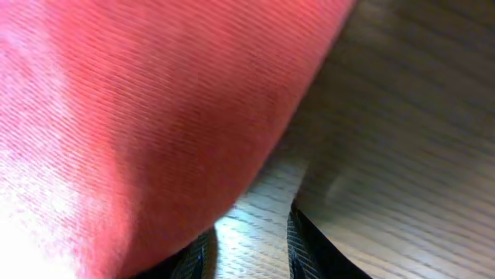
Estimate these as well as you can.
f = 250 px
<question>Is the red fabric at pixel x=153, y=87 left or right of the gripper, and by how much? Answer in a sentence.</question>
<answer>The side-to-side move that centers the gripper on the red fabric at pixel x=153, y=87 is 0.028 m to the left.</answer>
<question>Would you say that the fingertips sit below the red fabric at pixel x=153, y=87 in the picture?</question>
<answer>Yes.</answer>
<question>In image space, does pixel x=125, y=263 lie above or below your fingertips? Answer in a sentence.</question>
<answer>Pixel x=125, y=263 appears below the fingertips in the image.</answer>
